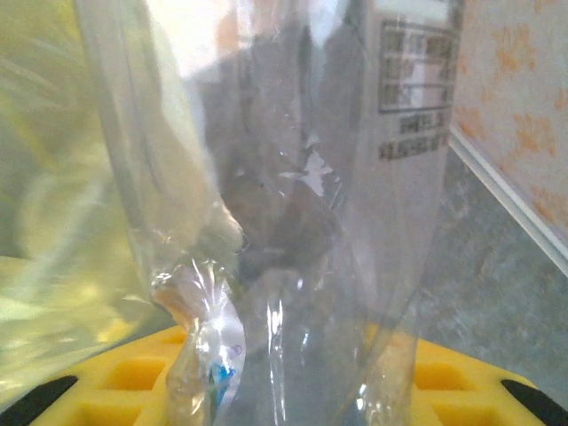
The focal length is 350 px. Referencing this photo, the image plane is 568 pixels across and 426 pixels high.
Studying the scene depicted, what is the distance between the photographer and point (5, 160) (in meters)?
0.32

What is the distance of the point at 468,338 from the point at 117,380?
14.27 inches

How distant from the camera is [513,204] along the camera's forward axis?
1.312ft

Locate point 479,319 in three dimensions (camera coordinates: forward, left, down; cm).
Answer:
(34.9, -19.5, 11.1)

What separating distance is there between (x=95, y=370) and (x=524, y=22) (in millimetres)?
420

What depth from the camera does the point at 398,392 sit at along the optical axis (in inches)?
2.46

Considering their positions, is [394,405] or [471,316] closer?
[394,405]

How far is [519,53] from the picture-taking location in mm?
343

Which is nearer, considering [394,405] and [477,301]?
[394,405]

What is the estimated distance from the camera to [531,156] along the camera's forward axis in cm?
39.3

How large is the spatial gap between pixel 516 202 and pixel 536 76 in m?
0.14

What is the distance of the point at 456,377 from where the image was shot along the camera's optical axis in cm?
6.9

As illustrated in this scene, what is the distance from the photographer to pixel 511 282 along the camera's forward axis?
358 millimetres

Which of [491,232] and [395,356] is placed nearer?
[395,356]

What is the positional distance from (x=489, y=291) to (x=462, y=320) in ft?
0.14

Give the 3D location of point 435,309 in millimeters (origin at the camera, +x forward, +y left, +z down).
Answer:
(358, -153, 103)

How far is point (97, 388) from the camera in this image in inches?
2.38
